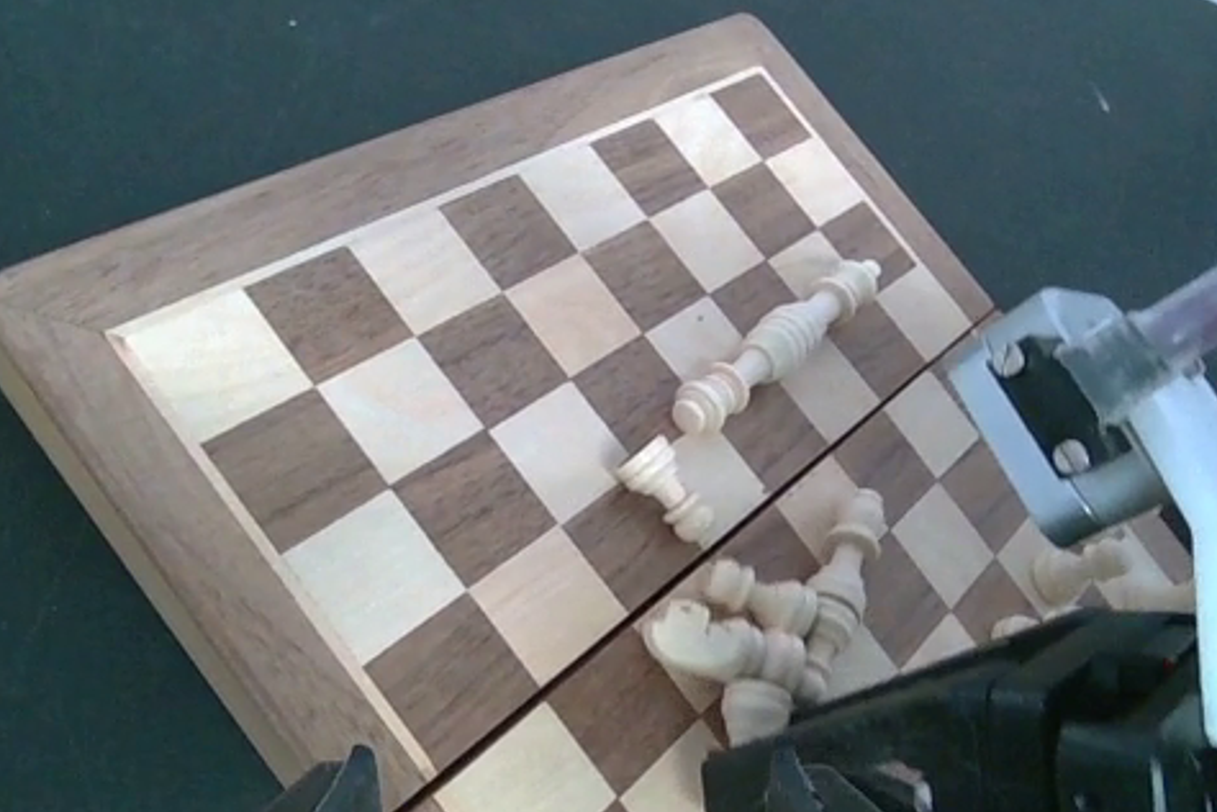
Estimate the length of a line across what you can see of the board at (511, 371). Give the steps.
Real size ≈ 14.1 cm
Endpoints: (352, 152), (666, 585)
Size in pixels = √((666 - 352)² + (585 - 152)²) = 535 px
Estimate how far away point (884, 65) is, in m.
0.444
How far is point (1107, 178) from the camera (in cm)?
49.2
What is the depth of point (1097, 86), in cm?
53.0
